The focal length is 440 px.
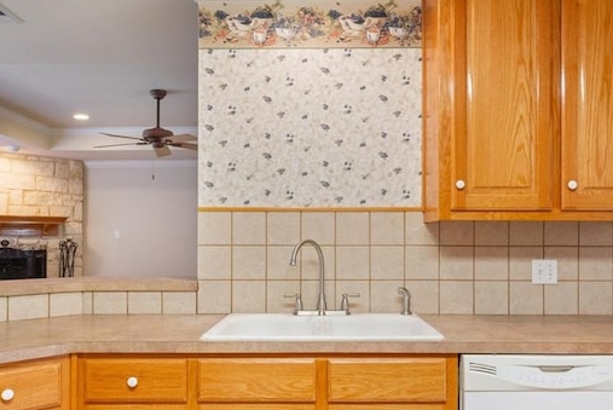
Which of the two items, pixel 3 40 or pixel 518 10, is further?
pixel 3 40

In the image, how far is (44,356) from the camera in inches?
55.1

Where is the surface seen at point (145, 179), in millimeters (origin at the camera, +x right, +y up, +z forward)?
(-2353, 365, 6601)

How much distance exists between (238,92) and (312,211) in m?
0.64

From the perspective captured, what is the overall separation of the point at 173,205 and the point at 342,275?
16.7 feet

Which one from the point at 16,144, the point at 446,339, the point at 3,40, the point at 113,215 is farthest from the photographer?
the point at 113,215

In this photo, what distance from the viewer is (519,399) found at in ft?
4.47

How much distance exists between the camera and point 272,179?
2039mm

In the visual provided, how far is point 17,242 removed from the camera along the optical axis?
5.71m

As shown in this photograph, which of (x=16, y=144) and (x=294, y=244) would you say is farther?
(x=16, y=144)

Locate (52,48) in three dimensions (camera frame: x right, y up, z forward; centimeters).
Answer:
(-147, 90, 266)

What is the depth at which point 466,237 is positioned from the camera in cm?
199

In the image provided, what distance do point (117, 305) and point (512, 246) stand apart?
180cm

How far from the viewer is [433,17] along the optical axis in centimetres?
185

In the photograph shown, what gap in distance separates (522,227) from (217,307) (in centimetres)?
143

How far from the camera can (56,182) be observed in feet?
19.8

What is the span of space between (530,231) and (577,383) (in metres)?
0.78

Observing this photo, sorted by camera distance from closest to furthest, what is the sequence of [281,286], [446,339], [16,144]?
1. [446,339]
2. [281,286]
3. [16,144]

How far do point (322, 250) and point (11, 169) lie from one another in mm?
5211

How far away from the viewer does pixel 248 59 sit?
2063 mm

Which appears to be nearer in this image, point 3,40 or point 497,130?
point 497,130

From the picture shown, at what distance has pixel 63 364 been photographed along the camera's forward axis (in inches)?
56.4

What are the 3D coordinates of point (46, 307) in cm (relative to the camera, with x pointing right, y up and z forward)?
(-111, -44, 192)
